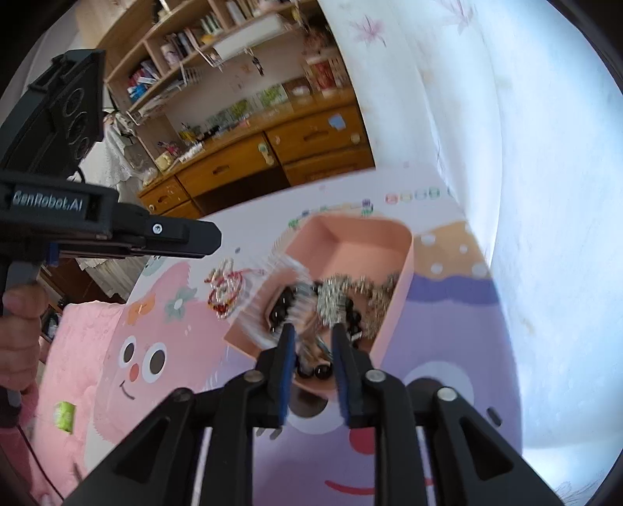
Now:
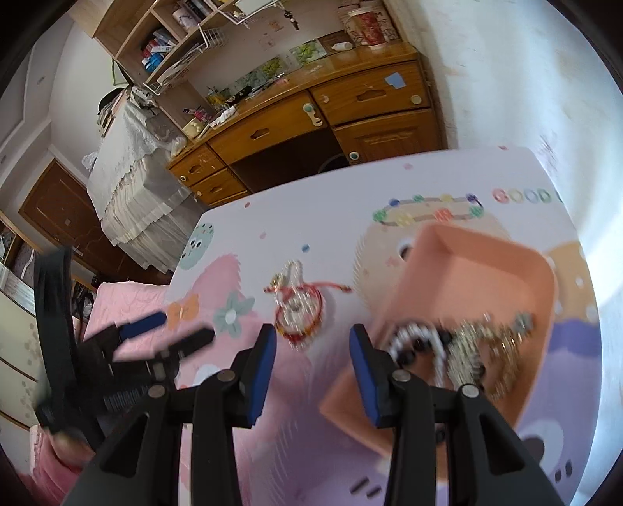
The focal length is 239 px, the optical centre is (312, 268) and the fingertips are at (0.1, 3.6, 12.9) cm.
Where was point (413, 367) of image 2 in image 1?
[300, 316]
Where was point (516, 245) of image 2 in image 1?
[378, 219]
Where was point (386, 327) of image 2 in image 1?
[279, 288]
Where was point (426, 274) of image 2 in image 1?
[316, 254]
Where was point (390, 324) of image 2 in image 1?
[282, 286]
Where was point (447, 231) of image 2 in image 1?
[330, 221]
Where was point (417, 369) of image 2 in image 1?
[305, 319]
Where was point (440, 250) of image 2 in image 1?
[328, 238]
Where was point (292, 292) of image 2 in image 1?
[223, 279]
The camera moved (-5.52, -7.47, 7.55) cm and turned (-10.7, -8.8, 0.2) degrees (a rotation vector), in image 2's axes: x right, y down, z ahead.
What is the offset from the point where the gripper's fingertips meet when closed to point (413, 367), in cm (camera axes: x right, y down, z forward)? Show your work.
In image 1: (300, 316)
Lens distortion: too large to triangulate
Depth by eye ≈ 14.7 cm
Right of the camera ≈ 7.1 cm
Down from the camera ≈ 7.0 cm
From the fingertips = (right, down, depth) − fingertips = (7.1, 7.0, 14.7) − (0.1, 3.6, 12.9) = (7.0, 3.4, 1.8) cm
Between the fingers? no
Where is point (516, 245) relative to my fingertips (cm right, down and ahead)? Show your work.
In image 1: (378, 219)
Lens distortion: too large to triangulate
Depth by eye ≈ 13.3 cm
Right of the camera ≈ 15.7 cm
Down from the camera ≈ -1.8 cm
From the fingertips = (right, down, depth) − fingertips = (15.7, -1.8, 13.3) − (0.1, 3.6, 12.9) = (15.6, -5.4, 0.4) cm
Between the fingers? no
